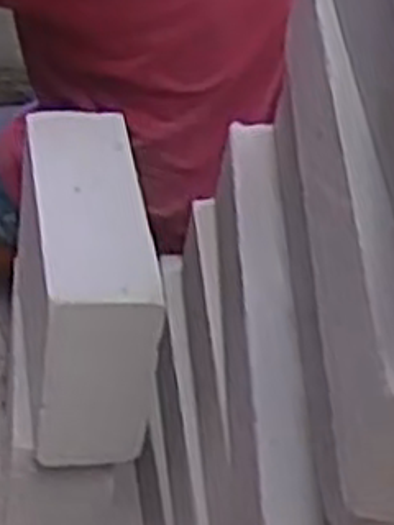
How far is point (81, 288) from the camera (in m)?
1.089
